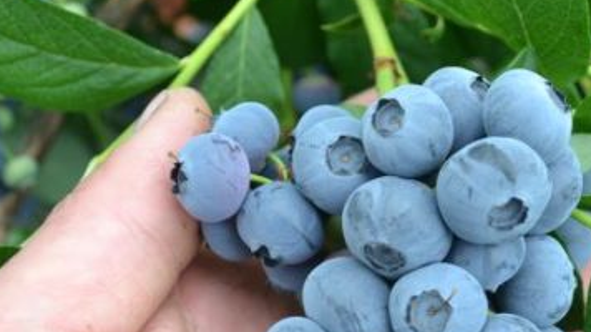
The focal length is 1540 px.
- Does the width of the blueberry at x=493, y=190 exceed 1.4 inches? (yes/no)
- No.
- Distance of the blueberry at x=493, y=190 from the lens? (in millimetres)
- 241 millimetres.
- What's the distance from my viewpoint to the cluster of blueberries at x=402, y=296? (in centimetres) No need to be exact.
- 25 centimetres.
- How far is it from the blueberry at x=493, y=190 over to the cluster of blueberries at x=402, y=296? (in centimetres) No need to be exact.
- 2 centimetres.
